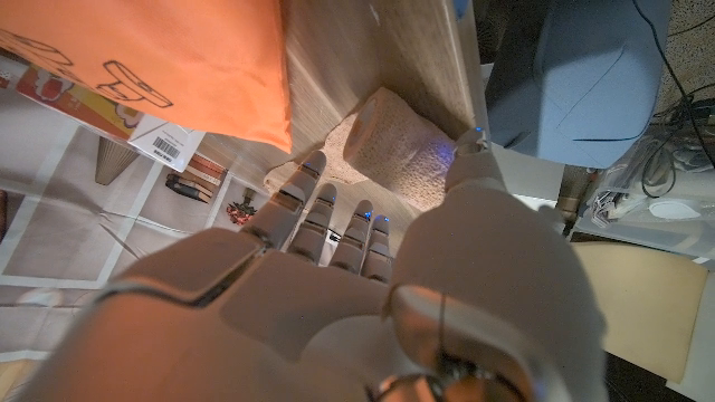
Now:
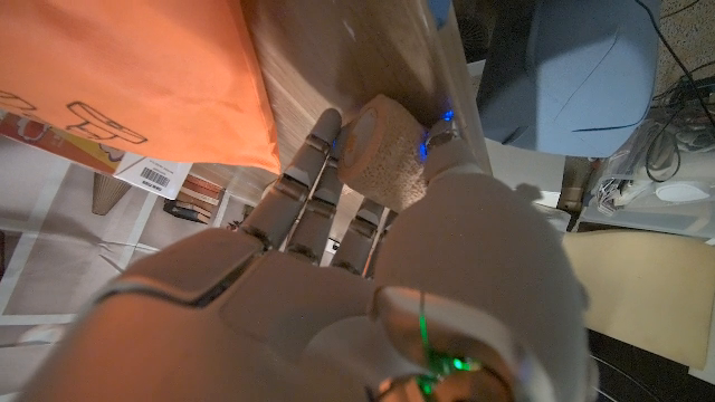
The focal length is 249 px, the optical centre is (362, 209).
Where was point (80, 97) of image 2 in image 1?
[118, 56]
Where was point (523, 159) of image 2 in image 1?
[523, 164]
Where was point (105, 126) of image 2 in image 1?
[135, 87]
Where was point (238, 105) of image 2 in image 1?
[262, 78]
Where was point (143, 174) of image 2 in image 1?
[155, 144]
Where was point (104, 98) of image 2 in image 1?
[140, 59]
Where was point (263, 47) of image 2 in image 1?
[289, 25]
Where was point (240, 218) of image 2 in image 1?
[241, 200]
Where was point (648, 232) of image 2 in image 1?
[639, 247]
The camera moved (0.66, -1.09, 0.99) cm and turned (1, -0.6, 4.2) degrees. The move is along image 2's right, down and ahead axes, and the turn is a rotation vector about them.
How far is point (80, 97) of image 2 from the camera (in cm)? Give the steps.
In image 1: (118, 56)
Lens distortion: small, but non-square pixels can throw off triangulation
Depth: about 11.6 cm
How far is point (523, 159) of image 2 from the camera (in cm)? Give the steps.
In image 1: (523, 164)
Lens distortion: small
Without the rotation = (523, 164) rotated by (-1, 0.6, -4.2) degrees = (523, 156)
Disparity in y = 156 - 159 = -3 px, too small to triangulate
Depth: about 141.0 cm
